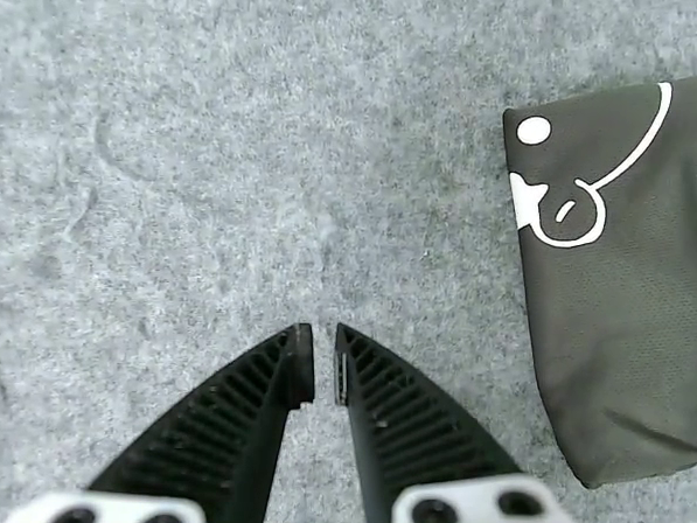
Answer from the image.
Query: Say the depth of point (9, 285). Answer in millimetres. Use a full sentence.
Result: In this image, the depth of point (9, 285) is roughly 193 mm.
Query: Camera distance of point (369, 118)? Answer in millimetres. Use a full sentence.
Result: Point (369, 118) sits 205 mm from the camera.
Query: closer one? point (255, 383) / point (487, 5)
Use a full sentence.
Result: Comparing point (255, 383) and point (487, 5), the smaller distance from the camera belongs to point (255, 383).
Query: Please compute the straight-line distance between point (487, 5) and point (586, 270). Answer in millimetres. Use a full sentence.
Result: Going straight from point (487, 5) to point (586, 270) covers 111 mm.
